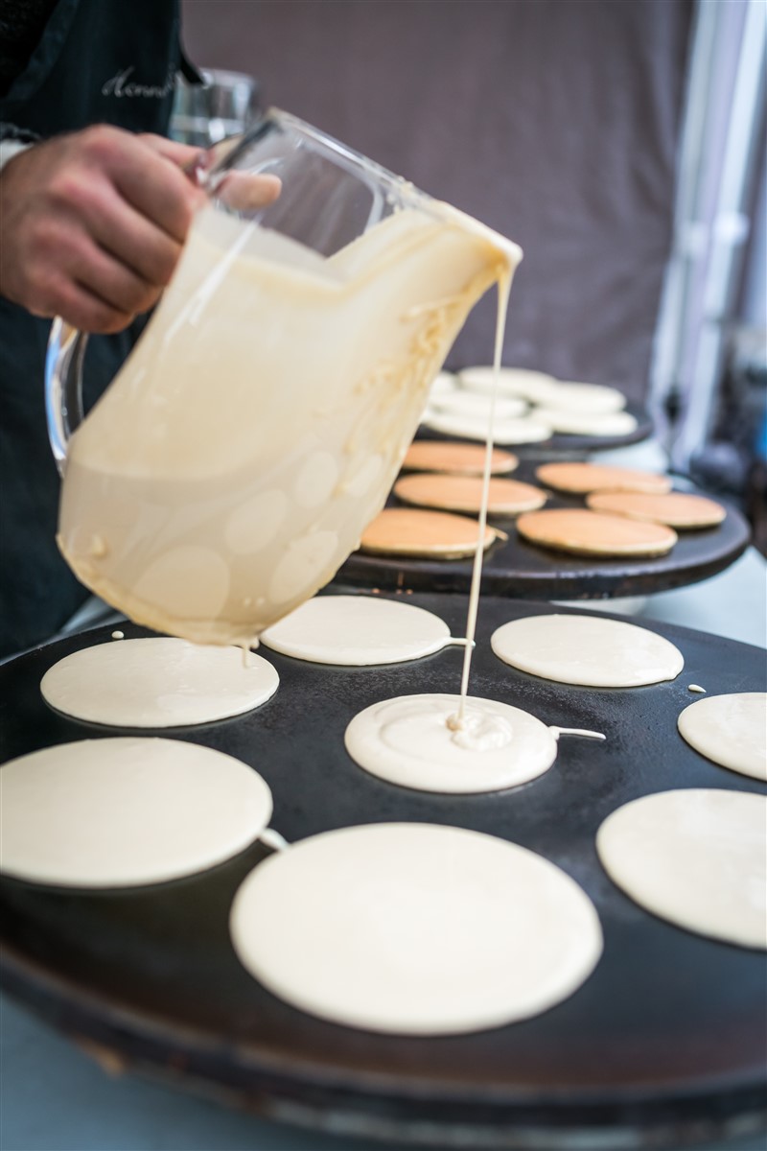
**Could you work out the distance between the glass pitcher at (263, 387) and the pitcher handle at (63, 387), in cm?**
It comes to 12.6 centimeters.

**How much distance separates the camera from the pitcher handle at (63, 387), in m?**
0.766 meters, roughly.

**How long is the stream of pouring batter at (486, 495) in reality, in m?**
It comes to about 0.221 meters.

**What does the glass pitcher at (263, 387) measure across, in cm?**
Around 16.3 centimeters across.

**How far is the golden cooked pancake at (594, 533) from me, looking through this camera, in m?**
The golden cooked pancake at (594, 533) sits about 1.211 meters away.

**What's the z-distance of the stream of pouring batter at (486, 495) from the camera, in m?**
Looks like 0.823 meters.

